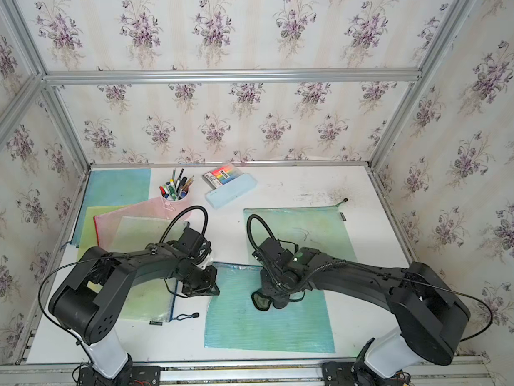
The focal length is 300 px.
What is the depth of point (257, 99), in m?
1.083
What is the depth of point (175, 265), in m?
0.678
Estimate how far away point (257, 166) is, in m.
1.251
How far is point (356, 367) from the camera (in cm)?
67.8
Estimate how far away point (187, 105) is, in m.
1.087
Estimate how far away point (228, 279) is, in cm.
91.6
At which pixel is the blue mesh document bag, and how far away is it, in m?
(104, 188), 1.160 m
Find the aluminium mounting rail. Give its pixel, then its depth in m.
(448, 382), 0.762 m
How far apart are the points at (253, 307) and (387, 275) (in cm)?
45.4
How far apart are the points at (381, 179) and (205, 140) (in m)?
0.736
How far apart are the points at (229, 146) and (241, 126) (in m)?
0.094
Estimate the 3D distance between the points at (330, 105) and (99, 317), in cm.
99.1
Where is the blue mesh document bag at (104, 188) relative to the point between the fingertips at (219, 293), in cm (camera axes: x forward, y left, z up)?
26.9, 44.2, 31.2
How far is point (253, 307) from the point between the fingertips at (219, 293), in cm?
10.5
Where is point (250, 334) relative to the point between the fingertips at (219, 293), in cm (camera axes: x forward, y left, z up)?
-5.8, -8.5, -9.4
